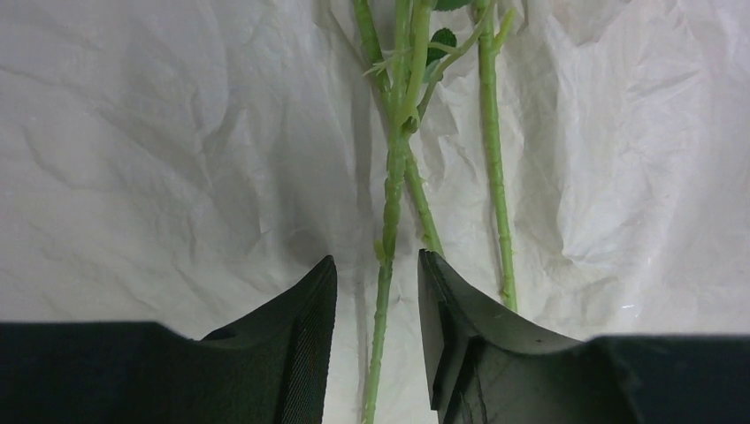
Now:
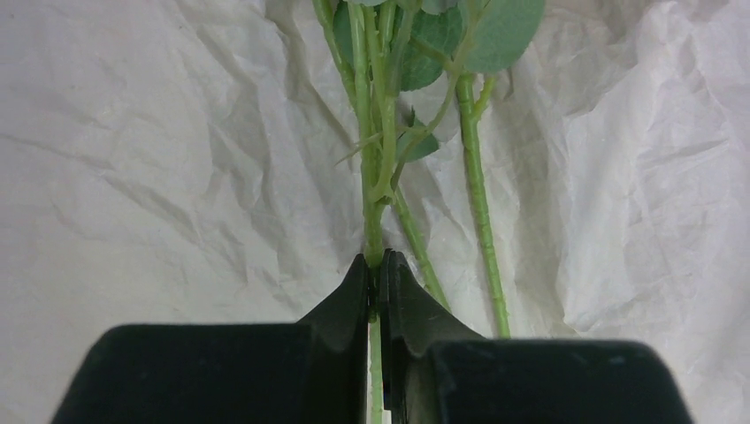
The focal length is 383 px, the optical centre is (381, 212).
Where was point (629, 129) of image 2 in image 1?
[624, 61]
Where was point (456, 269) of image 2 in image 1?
[466, 211]
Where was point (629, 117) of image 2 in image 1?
[624, 50]
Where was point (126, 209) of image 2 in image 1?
[123, 151]
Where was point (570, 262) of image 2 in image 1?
[571, 194]
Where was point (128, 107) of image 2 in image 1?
[129, 26]
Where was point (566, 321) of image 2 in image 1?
[564, 252]
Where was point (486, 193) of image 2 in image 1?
[497, 130]
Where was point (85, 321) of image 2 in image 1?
[69, 293]
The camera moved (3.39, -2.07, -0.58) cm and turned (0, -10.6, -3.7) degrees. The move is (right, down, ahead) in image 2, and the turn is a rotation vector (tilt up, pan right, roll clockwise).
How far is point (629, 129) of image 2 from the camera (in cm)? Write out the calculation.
In image 1: (624, 61)
Lens distortion: small
Corrected for the turn = (624, 61) rotated by (0, 10.6, 3.7) degrees = (750, 58)
Shift in x = 750 − 629 = 121 px
Pixels from centre = 750 − 381 = 369 px
Depth = (focal length × move right − pixels from centre × move ahead) ÷ shift = (383 × 3.39 − 369 × (-0.58)) ÷ 121 = (1298.37 − (-214.02)) ÷ 121 = 1512.39 ÷ 121 = 12.5 cm
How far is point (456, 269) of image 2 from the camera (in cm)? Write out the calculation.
In image 1: (466, 211)
Lens distortion: small
Corrected for the turn = (466, 211) rotated by (0, 10.6, 3.7) degrees = (544, 219)
Shift in x = 544 − 456 = 88 px
Pixels from centre = 544 − 381 = 163 px
Depth = (focal length × move right − pixels from centre × move ahead) ÷ shift = (383 × 3.39 − 163 × (-0.58)) ÷ 88 = (1298.37 − (-94.54)) ÷ 88 = 1392.91 ÷ 88 = 15.8 cm
